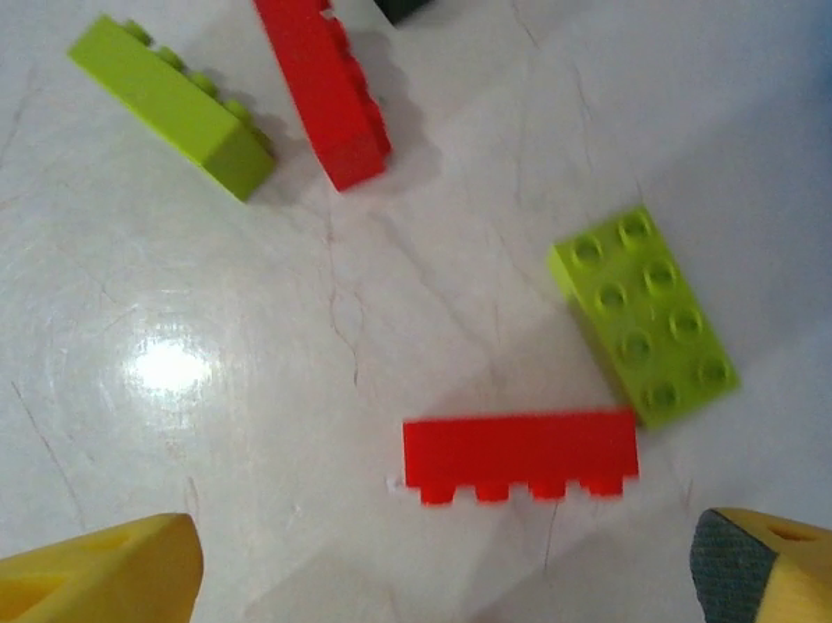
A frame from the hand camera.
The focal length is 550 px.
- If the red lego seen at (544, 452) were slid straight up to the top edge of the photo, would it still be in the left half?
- no
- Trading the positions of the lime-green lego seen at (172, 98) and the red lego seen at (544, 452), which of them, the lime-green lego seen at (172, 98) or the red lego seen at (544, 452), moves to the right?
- the lime-green lego
